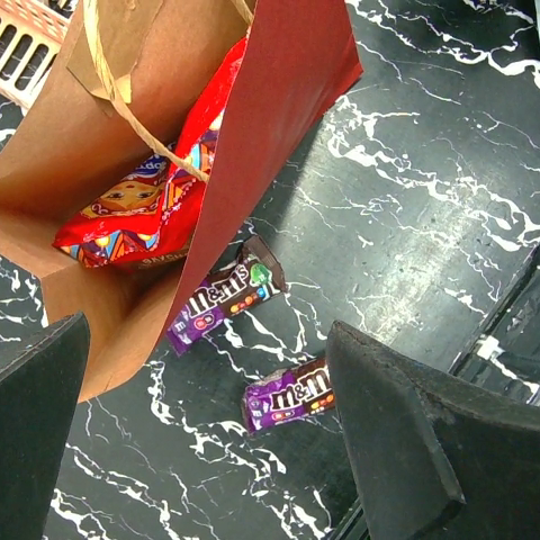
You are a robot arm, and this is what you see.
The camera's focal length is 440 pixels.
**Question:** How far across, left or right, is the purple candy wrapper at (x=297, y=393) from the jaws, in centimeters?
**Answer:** I'd say 8.2cm right.

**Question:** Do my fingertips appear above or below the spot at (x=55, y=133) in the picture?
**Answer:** In the picture, the fingertips are below the spot at (x=55, y=133).

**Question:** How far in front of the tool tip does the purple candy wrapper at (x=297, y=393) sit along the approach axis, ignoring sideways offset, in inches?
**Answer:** The purple candy wrapper at (x=297, y=393) is 3.8in ahead.

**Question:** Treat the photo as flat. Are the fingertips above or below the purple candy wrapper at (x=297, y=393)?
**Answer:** In the photo, the fingertips are above the purple candy wrapper at (x=297, y=393).

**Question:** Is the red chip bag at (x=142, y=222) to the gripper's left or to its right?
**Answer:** Hmm, left.

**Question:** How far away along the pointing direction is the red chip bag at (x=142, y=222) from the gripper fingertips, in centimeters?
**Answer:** Around 11.1cm to go.

